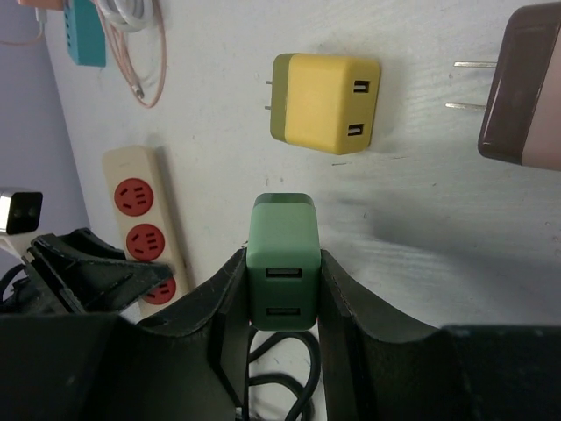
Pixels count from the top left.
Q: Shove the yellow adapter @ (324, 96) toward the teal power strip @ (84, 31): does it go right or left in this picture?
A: left
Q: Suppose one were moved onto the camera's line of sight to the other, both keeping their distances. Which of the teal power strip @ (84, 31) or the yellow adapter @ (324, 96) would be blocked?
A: the teal power strip
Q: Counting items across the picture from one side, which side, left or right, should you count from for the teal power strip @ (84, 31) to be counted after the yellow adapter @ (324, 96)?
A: right
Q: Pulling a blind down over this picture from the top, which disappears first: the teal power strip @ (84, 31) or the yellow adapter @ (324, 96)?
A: the teal power strip
